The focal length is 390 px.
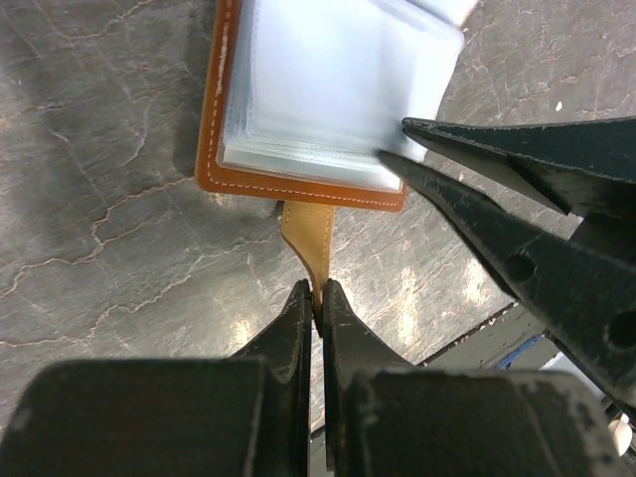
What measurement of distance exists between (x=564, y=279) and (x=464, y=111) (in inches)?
5.23

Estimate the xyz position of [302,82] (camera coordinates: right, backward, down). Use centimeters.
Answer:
(-0.7, -12.9, -5.2)

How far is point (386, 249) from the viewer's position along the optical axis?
0.20 meters

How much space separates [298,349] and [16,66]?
0.322 feet

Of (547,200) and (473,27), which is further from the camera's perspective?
(473,27)

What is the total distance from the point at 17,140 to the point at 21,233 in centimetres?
2.6

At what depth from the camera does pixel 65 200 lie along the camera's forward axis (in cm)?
11.2

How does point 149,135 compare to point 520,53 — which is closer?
point 149,135

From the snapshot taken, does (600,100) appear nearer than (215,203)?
No

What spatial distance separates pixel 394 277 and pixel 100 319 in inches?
5.51

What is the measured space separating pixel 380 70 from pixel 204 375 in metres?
0.14

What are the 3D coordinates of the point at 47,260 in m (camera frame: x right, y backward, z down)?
(-0.082, -0.114, 0.006)

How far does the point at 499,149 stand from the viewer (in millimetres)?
119

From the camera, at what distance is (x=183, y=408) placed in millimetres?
31

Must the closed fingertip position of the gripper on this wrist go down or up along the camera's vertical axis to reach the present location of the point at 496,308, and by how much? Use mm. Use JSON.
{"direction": "down", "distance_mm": 34}

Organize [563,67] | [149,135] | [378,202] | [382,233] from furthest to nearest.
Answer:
1. [563,67]
2. [382,233]
3. [378,202]
4. [149,135]

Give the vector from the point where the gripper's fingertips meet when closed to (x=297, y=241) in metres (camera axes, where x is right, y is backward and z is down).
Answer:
(-0.008, -0.001, -0.019)

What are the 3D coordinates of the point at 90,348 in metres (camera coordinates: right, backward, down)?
(-0.079, -0.131, 0.037)

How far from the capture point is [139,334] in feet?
0.46

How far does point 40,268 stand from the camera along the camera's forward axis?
0.374 ft

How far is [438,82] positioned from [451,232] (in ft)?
0.31

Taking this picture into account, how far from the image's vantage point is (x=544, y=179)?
117mm

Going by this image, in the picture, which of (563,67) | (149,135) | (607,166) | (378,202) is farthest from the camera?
(563,67)

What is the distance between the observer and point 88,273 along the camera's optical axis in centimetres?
12.2

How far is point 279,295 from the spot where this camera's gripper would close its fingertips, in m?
0.03

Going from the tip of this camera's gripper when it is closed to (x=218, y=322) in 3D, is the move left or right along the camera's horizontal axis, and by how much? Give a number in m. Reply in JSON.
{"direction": "left", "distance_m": 0.041}

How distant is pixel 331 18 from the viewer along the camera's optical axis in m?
0.13
